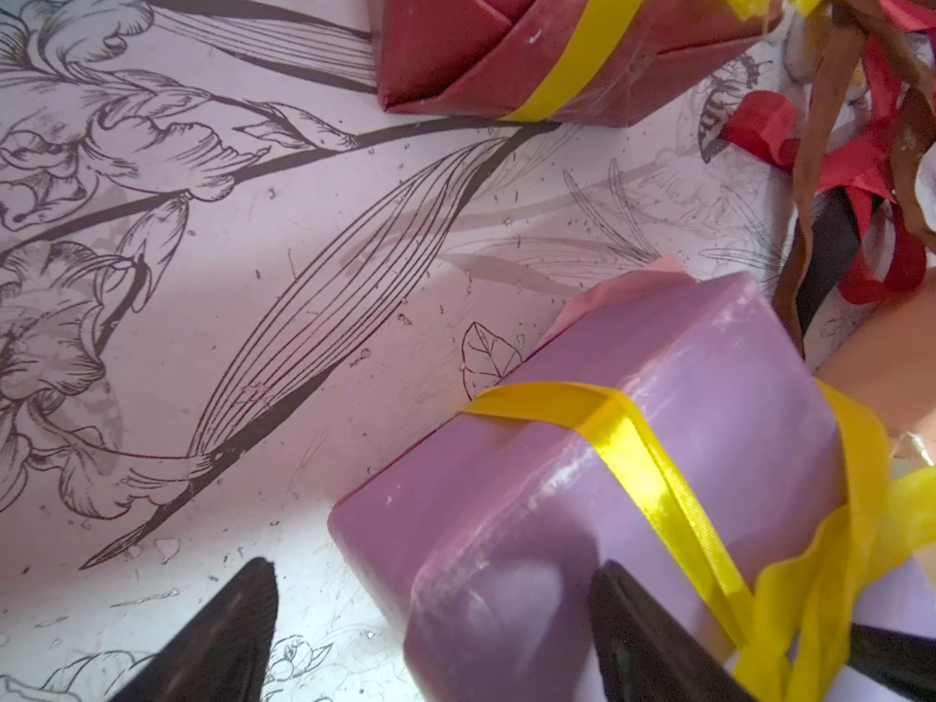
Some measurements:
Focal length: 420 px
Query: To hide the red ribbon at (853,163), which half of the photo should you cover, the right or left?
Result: right
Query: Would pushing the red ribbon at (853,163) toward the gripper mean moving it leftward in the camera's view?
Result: yes
